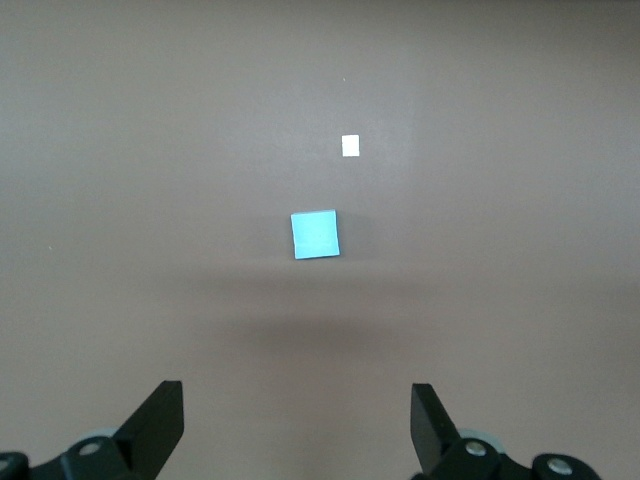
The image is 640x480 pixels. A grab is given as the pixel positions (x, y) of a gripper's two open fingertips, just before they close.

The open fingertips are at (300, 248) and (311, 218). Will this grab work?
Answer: No

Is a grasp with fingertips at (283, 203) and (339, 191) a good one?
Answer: No

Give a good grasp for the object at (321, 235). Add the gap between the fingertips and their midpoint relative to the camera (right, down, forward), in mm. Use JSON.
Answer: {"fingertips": [[287, 236], [343, 230]], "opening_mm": 83, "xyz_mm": [-11, -16, 570]}

